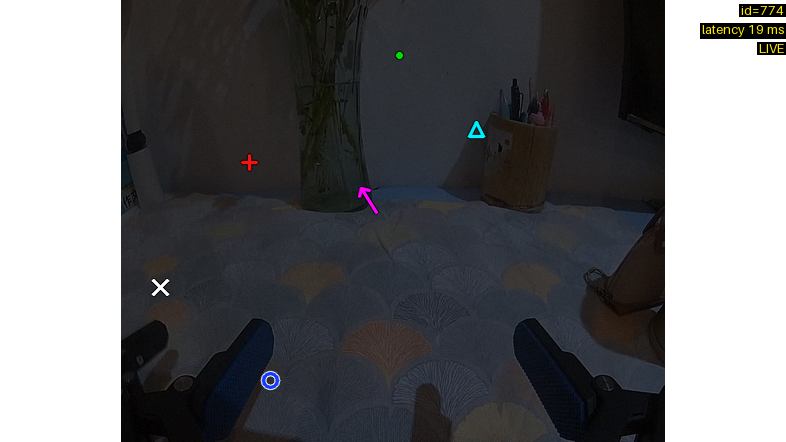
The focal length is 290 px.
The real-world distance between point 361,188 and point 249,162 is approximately 21 centimeters.
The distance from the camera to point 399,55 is 35 centimeters.
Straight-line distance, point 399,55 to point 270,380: 39 centimeters.
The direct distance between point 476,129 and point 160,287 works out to 43 centimeters.
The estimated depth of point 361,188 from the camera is 36 centimeters.
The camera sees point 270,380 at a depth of 13 centimeters.
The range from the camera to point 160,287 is 20 centimeters.
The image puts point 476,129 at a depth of 39 centimeters.
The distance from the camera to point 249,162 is 42 centimeters.
